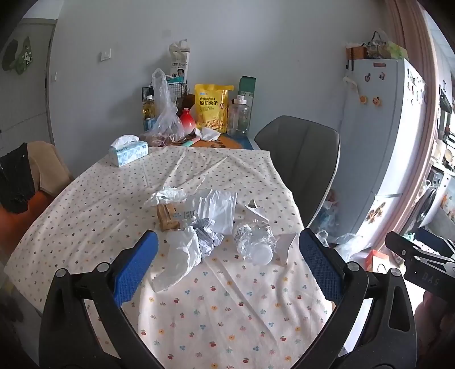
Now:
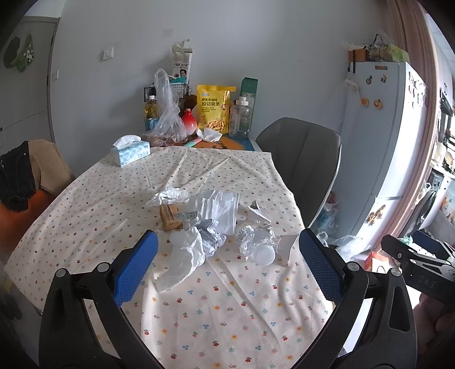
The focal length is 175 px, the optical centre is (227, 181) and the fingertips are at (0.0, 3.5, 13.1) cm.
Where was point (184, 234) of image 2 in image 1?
[181, 234]
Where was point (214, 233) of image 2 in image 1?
[211, 232]
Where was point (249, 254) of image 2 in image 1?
[247, 254]
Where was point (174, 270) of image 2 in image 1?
[171, 270]
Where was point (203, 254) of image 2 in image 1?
[199, 254]
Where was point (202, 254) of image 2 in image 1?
[198, 253]
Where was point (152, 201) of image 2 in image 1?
[149, 201]
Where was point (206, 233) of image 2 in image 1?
[203, 232]
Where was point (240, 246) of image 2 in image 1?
[238, 245]
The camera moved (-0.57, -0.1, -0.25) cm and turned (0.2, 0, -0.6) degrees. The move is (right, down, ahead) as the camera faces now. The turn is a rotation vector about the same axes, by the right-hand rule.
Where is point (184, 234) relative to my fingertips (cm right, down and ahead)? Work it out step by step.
Match in image 1: (181, 234)
Lens distortion: small
Corrected for the turn = (181, 234) rotated by (-0.2, 0, 0.6) degrees = (180, 234)
Parallax in x = 180 - 184 = -4 px, too small to triangulate
Depth ≈ 22.7 cm
Right of the camera ≈ -5.8 cm
Down from the camera ≈ 7.3 cm
From the fingertips = (right, down, depth) - fingertips = (-5.8, 7.3, 22.7) - (0.0, 3.5, 13.1) = (-5.8, 3.8, 9.6) cm
Between the fingers? no
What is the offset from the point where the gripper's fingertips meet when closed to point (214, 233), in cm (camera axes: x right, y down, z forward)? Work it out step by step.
Match in image 1: (211, 232)
Lens distortion: small
Corrected for the turn = (211, 232) rotated by (-0.2, 0, 0.6) degrees = (210, 232)
Parallax in x = 210 - 214 = -4 px, too small to triangulate
Depth ≈ 26.9 cm
Right of the camera ≈ -2.1 cm
Down from the camera ≈ 8.2 cm
From the fingertips = (right, down, depth) - fingertips = (-2.1, 8.2, 26.9) - (0.0, 3.5, 13.1) = (-2.1, 4.7, 13.8) cm
Between the fingers? no
